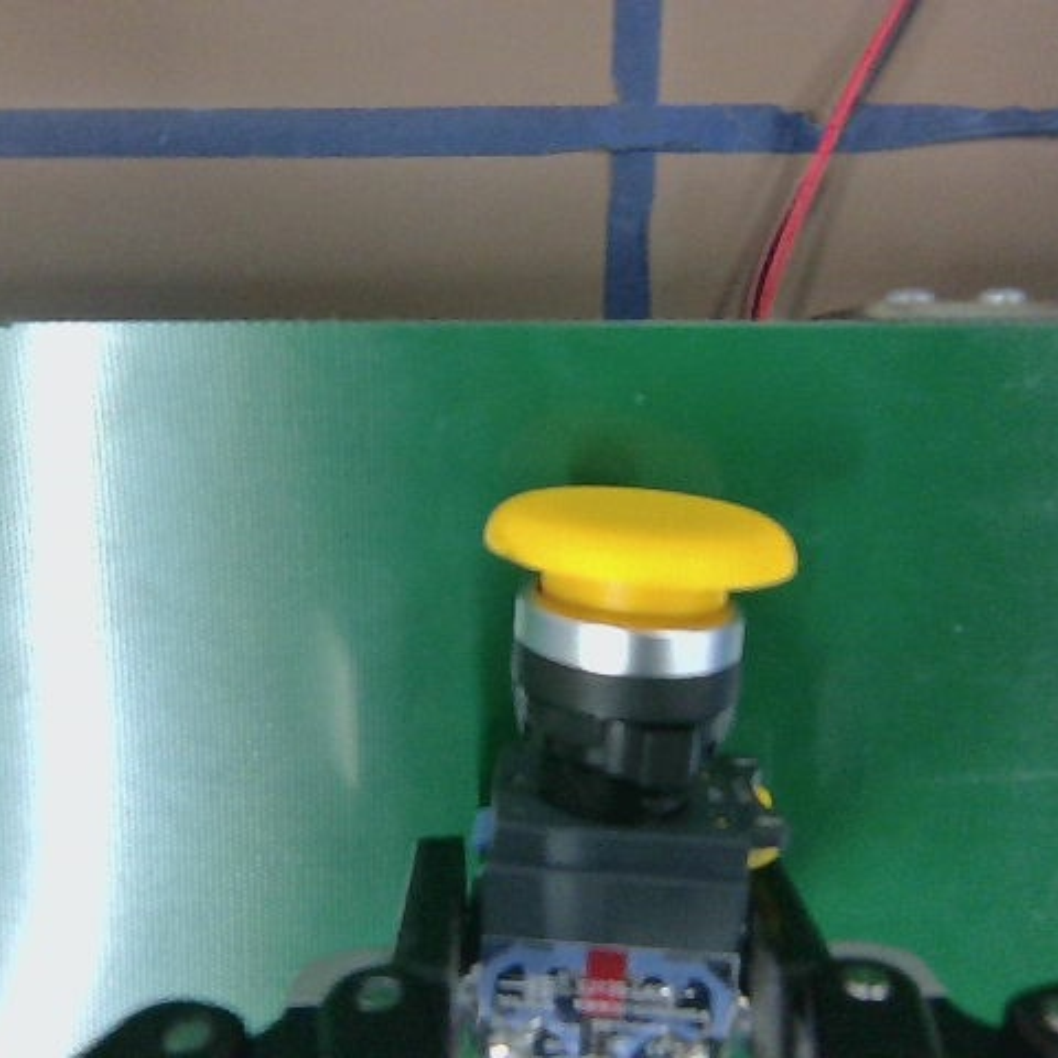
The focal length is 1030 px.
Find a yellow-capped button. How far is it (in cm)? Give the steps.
Location: (635, 556)
Opposite edges: (489, 549), (797, 562)
Size in pixels = √((797 − 489)² + (562 − 549)²) = 308 px
True size ≈ 4.2 cm
Distance = focal length × true size / size in pixels = 1030 × 4.2 / 308 = 14.0 cm
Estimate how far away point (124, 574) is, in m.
0.164
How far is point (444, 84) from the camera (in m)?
0.220
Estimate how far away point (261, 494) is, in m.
0.161
